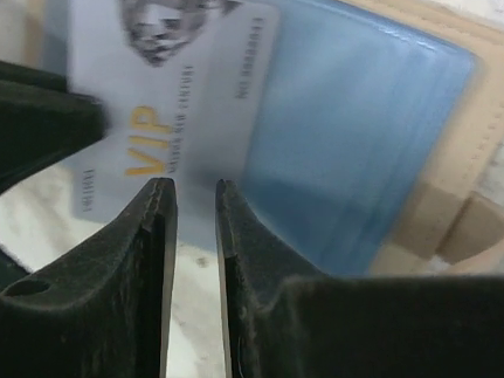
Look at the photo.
1. Looking at the gripper, is the tan card holder located at (451, 225) off to its left or its right?
Right.
